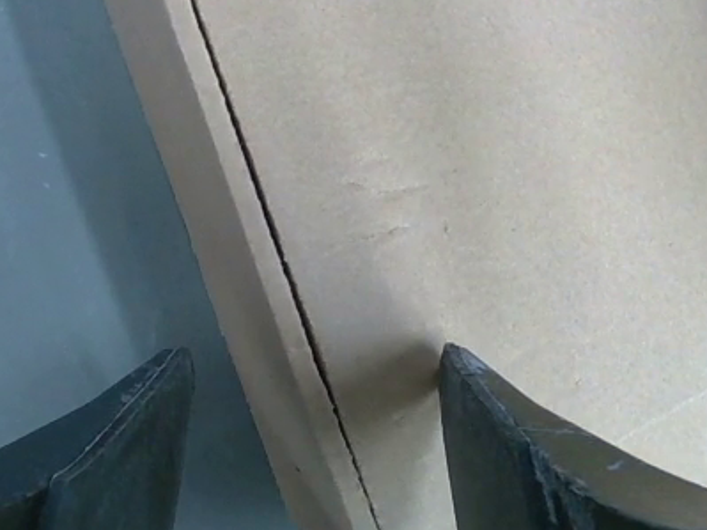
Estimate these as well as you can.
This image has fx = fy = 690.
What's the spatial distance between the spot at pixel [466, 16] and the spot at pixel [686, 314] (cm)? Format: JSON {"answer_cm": 9.6}
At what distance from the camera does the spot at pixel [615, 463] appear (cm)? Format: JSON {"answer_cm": 8.7}
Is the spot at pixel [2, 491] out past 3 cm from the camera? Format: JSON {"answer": true}
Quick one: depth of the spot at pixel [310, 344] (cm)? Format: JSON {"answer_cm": 14.1}
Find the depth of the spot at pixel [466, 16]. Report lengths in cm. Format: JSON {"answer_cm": 15.4}
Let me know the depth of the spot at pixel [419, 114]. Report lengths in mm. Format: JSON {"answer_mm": 149}
